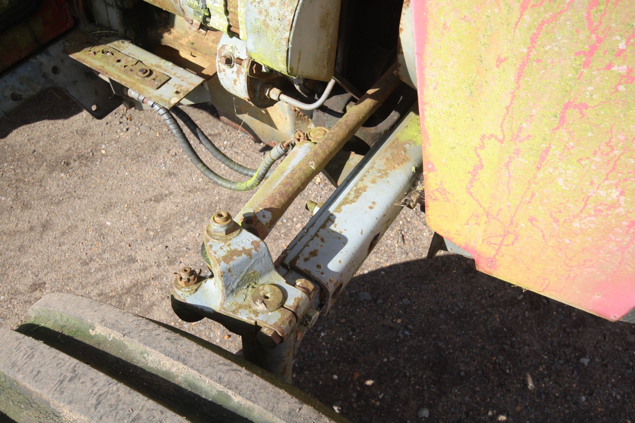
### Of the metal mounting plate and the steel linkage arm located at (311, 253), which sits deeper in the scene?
the metal mounting plate

